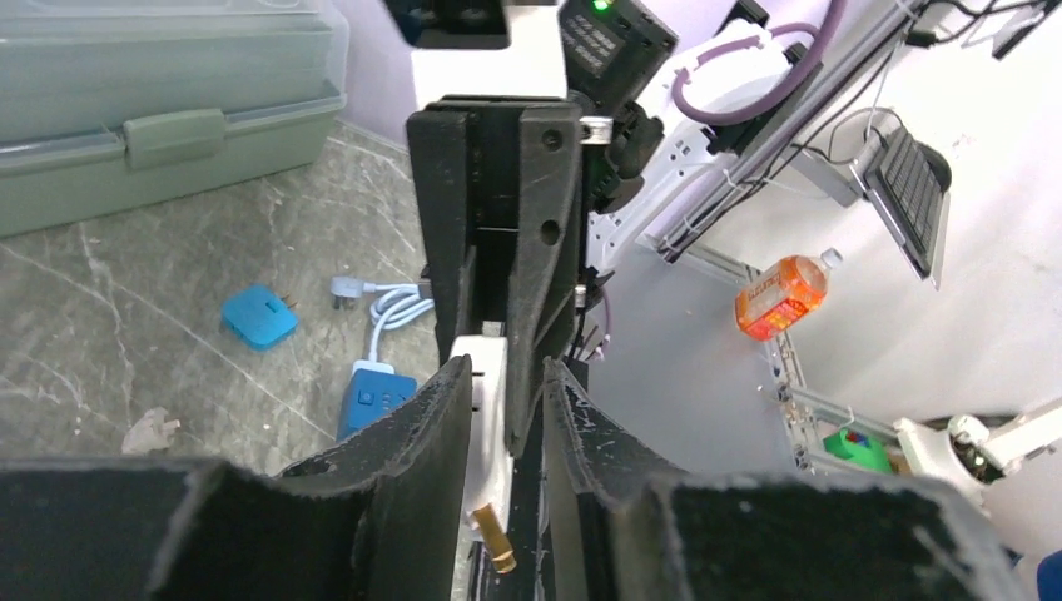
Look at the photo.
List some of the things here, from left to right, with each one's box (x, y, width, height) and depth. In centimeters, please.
- green plastic storage box: [0, 0, 348, 237]; 47.8 cm
- crumpled clear plastic: [121, 407, 59, 48]; 43.7 cm
- blue plug adapter: [222, 284, 76, 67]; 56.6 cm
- orange drink bottle: [735, 248, 108, 93]; 90.5 cm

